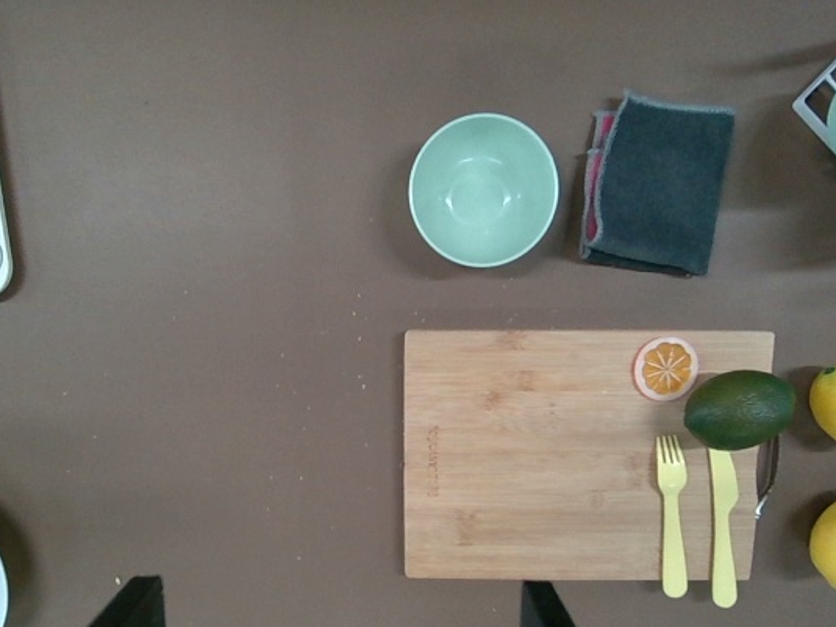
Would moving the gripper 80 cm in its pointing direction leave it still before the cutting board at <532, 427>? no
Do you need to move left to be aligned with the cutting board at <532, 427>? no
